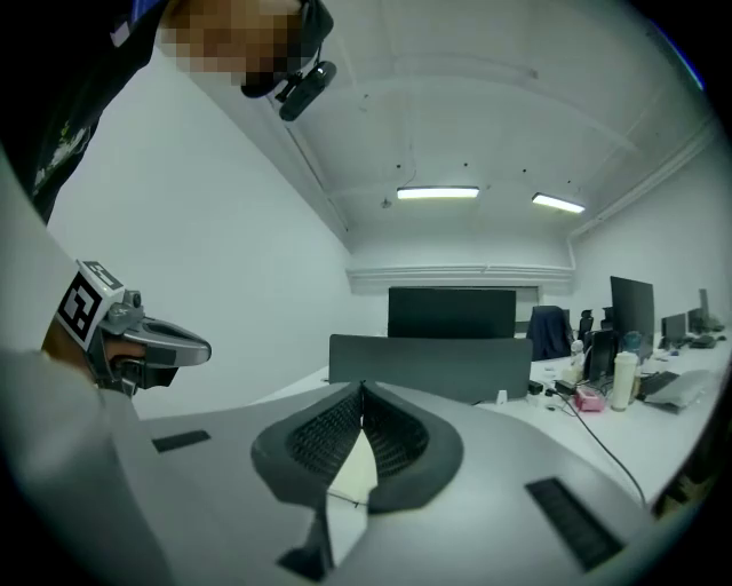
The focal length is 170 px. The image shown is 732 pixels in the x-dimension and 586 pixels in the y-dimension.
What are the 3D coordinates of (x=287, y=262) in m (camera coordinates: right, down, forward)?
(-0.779, -0.336, 1.640)

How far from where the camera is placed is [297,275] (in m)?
1.81

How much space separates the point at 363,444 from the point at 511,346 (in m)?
0.60

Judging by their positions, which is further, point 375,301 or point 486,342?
point 375,301

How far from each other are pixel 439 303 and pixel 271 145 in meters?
2.38

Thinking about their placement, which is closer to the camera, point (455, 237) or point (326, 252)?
point (326, 252)

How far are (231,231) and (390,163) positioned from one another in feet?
7.99

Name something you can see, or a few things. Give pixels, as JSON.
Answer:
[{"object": "notebook", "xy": [349, 470]}]

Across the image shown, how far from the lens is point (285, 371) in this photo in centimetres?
149.9

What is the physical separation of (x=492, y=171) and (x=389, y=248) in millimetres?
2363

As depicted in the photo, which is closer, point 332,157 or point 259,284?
point 259,284

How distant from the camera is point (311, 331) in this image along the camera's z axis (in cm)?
202.8

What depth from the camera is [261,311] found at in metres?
1.28

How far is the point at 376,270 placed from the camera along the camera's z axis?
334.1 cm

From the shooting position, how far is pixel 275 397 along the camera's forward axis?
561 mm

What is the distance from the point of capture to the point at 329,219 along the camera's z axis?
9.953ft

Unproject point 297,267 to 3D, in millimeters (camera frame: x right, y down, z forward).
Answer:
(-736, -315, 1813)

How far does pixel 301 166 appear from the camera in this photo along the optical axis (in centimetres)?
202.9
